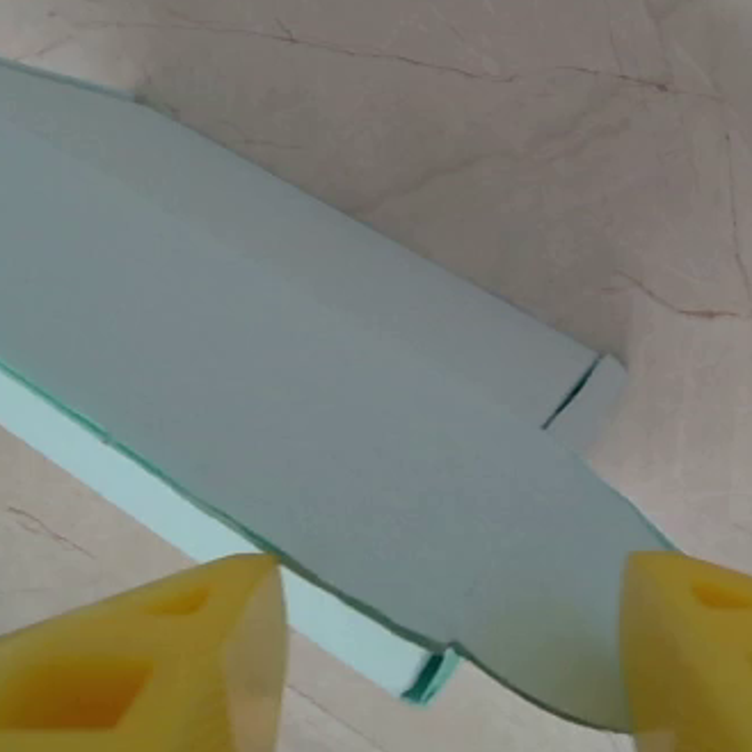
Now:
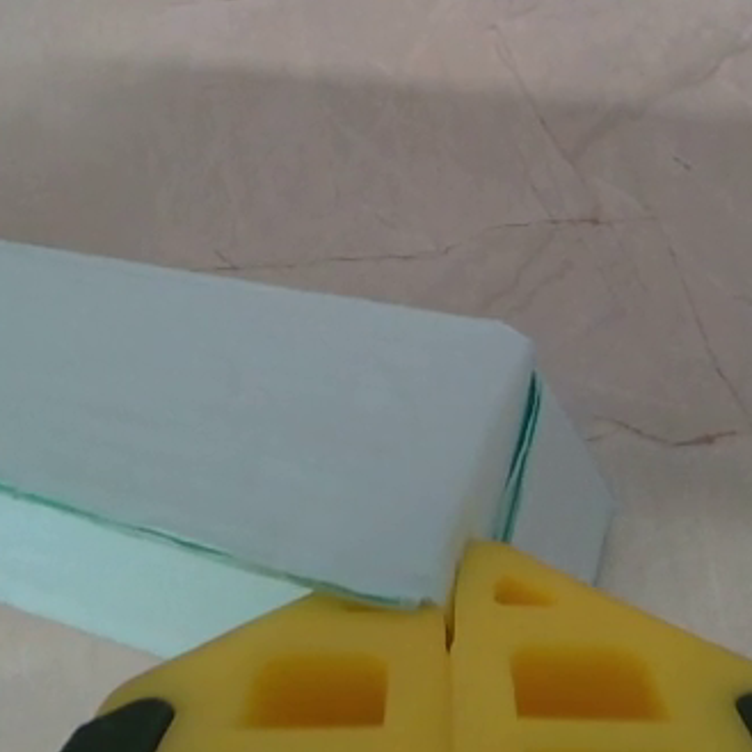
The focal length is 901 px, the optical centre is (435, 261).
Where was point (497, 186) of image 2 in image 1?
[575, 25]
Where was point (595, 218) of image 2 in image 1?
[664, 83]
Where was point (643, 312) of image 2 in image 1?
[685, 186]
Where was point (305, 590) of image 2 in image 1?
moved
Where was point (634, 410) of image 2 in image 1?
[652, 273]
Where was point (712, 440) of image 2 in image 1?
[713, 315]
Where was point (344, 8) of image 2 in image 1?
out of view
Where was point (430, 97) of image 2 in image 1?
out of view
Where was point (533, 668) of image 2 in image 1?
on the gripper
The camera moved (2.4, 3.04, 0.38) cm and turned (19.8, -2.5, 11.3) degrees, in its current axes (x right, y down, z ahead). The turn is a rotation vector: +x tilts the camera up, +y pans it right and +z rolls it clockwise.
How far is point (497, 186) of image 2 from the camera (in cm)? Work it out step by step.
Same point in image 1: (575, 25)
Lens distortion: small
Without the rotation = (575, 25) rotated by (-19.8, 2.5, -11.3) degrees = (593, 313)
Disparity in y = 313 - 186 = 127 px
Pixels from centre = 313 - 261 = 52 px
Depth = (focal length · move down - pixels from centre · move ahead) / disparity = (901 · 3.04 - 52 · 0.38) / 127 = (2739.04 - 19.76) / 127 = 2719.28 / 127 = 21.4 cm
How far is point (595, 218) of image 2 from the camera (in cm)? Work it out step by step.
Same point in image 1: (664, 83)
Lens distortion: small
Without the rotation = (664, 83) rotated by (-19.8, 2.5, -11.3) degrees = (694, 350)
Disparity in y = 350 - 218 = 132 px
Pixels from centre = 350 - 261 = 89 px
Depth = (focal length · move down - pixels from centre · move ahead) / disparity = (901 · 3.04 - 89 · 0.38) / 132 = (2739.04 - 33.82) / 132 = 2705.22 / 132 = 20.5 cm
